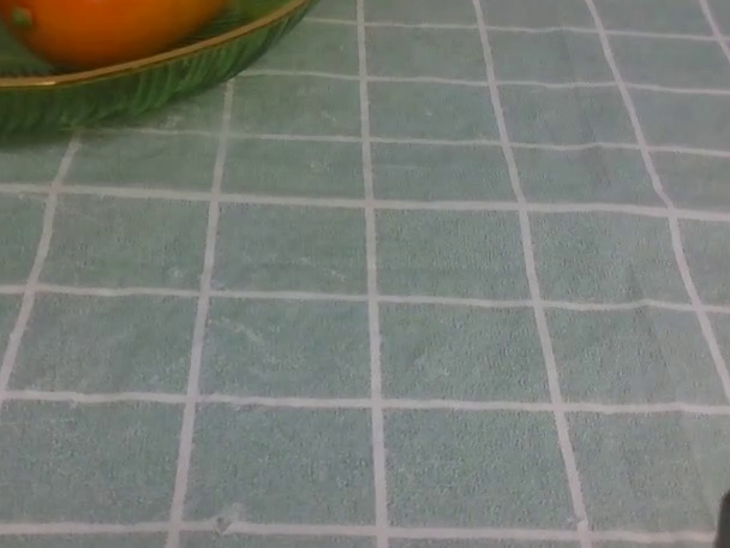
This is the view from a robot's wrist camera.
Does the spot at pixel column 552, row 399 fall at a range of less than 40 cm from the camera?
Yes.
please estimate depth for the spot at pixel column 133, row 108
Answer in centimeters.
35.4 cm.
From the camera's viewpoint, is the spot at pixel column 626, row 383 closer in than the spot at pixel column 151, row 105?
Yes.
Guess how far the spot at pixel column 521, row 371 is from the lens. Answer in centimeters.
29.6 cm.
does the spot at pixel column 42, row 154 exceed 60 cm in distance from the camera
No.
